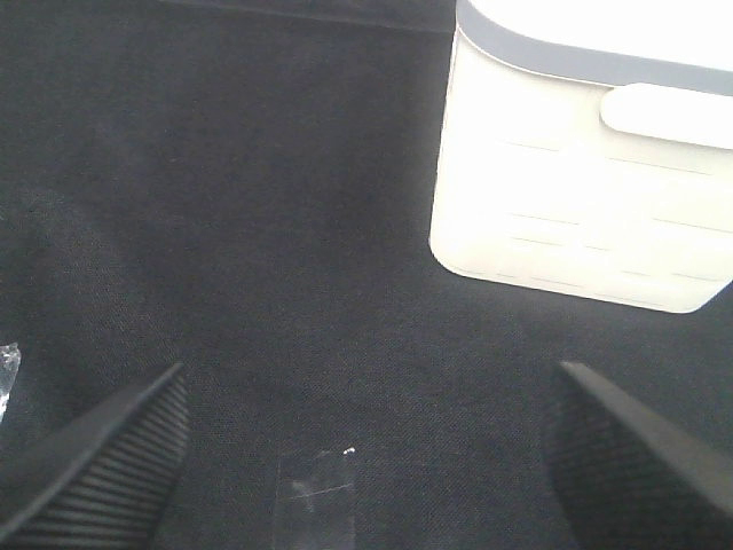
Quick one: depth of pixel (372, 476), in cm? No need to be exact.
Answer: About 35 centimeters.
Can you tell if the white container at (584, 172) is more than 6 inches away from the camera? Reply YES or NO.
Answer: YES.
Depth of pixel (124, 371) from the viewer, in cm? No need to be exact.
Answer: About 37 centimeters.
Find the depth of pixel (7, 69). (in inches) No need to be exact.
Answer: About 22 inches.
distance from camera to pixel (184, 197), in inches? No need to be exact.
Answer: About 19 inches.
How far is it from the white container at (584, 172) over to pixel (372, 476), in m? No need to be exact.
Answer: About 0.22 meters.
